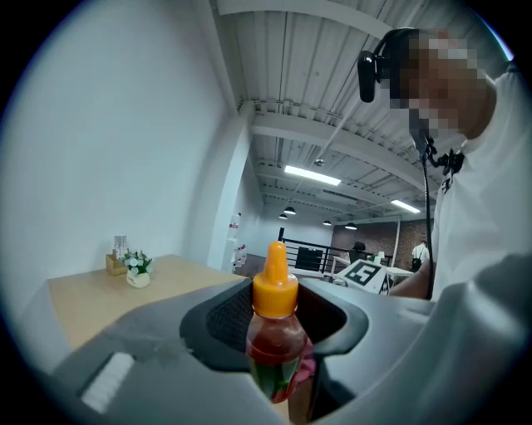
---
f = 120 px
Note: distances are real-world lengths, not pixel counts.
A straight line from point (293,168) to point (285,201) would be 261 centimetres long.
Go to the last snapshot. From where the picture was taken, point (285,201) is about 478 centimetres away.
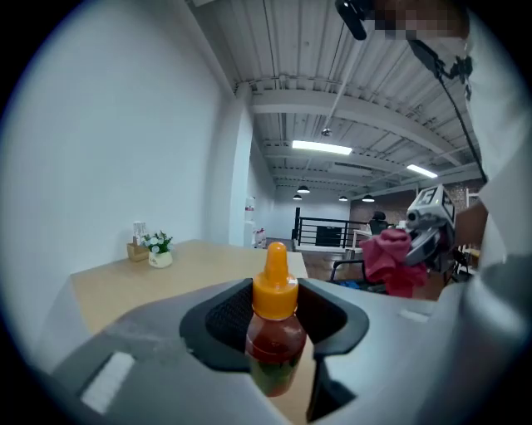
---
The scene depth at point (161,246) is 49 centimetres.
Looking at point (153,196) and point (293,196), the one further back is point (293,196).
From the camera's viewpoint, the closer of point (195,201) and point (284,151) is point (195,201).
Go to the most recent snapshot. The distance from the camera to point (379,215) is 199 centimetres.
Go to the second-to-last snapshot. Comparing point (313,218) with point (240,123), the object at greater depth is point (313,218).
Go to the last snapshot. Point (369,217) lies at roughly 432 centimetres from the camera.
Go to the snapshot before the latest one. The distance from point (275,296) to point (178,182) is 119 centimetres.
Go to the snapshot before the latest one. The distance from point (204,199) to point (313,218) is 422 centimetres.
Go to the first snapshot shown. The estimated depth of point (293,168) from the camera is 220 centimetres.
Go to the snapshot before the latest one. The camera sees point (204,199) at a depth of 132 centimetres.
